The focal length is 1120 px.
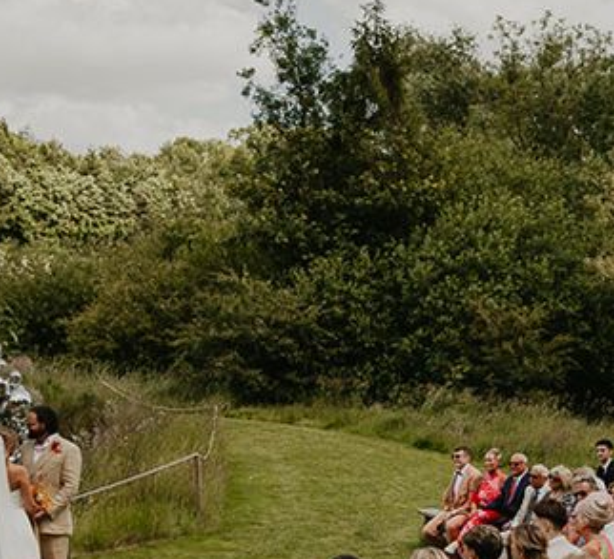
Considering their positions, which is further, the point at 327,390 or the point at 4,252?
the point at 4,252

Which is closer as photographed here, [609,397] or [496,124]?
[609,397]

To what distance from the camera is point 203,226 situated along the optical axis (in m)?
36.6

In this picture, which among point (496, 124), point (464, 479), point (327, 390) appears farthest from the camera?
point (496, 124)

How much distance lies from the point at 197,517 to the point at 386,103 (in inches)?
778

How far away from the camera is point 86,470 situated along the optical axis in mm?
16876

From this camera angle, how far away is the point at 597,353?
3161cm

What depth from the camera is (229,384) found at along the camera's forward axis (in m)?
30.8

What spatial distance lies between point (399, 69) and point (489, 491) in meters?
21.2

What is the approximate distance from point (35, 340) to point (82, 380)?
34.6 ft

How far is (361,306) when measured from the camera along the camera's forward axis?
3080 cm

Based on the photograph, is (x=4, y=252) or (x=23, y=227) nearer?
(x=4, y=252)

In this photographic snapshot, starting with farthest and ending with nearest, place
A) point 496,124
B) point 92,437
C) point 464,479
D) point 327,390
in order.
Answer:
point 496,124
point 327,390
point 92,437
point 464,479

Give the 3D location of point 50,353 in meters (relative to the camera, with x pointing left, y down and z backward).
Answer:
(8.47, 2.46, -36.87)

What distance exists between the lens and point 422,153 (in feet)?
110

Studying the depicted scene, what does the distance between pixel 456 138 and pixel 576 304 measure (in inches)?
341

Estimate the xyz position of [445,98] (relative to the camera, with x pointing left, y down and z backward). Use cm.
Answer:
(-631, -816, -5316)

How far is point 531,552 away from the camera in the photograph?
289 inches

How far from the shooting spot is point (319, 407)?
28786mm

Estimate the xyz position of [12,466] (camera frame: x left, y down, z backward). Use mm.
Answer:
(2877, 1816, -10757)

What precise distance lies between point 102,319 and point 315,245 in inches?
277

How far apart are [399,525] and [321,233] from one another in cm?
1718

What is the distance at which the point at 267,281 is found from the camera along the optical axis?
106ft
